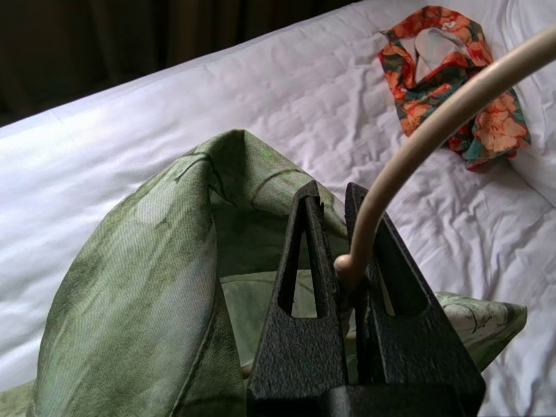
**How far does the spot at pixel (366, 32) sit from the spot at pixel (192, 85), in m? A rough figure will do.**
That's roughly 0.47m.

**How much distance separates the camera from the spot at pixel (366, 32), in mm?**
I'd estimate 962mm.

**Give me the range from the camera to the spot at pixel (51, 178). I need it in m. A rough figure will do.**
It's about 0.60m away.

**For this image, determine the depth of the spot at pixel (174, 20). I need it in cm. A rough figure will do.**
Around 143cm.

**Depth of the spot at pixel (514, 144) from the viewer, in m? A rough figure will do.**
The camera is 0.70m from the spot at pixel (514, 144).

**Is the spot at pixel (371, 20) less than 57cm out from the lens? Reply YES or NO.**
NO

